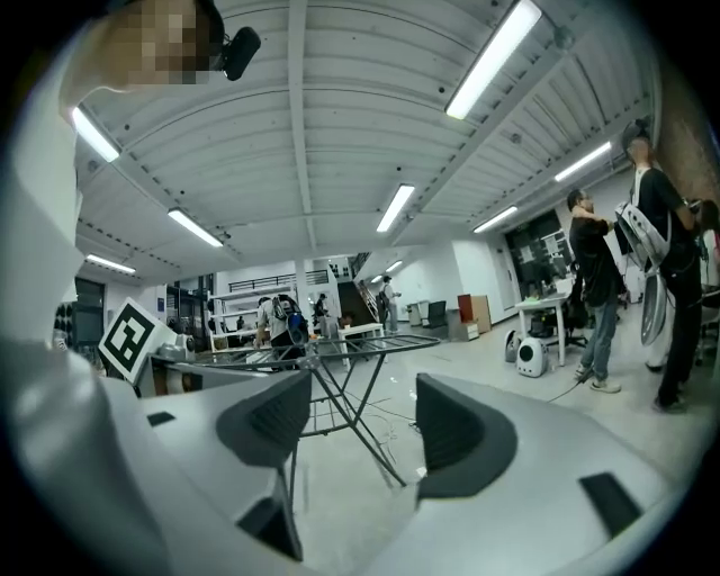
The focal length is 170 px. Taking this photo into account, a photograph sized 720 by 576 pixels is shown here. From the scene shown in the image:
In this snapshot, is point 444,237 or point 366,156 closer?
point 366,156

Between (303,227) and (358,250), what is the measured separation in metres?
1.578

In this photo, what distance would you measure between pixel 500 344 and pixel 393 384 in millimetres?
2102

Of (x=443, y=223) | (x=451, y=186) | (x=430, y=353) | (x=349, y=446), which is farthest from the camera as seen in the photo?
(x=443, y=223)

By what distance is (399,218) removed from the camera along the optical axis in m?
3.517

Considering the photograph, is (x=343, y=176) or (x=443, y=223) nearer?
(x=343, y=176)

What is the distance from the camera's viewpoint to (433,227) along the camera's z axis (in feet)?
13.741

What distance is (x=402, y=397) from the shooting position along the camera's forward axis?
172.6 cm

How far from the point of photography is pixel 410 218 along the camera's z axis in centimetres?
288.0

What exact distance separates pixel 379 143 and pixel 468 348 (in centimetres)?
356.6

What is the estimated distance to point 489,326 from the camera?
3540mm

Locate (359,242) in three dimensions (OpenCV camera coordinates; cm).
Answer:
(-10.6, -127.6, 435.4)

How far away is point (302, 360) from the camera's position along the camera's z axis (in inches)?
24.17

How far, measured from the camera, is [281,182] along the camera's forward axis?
6.328 feet

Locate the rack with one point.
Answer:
[338, 352]

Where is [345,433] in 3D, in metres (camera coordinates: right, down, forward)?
(-0.156, 1.270, 1.237)

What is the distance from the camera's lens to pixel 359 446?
3.481 ft

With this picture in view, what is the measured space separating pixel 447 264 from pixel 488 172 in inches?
96.57
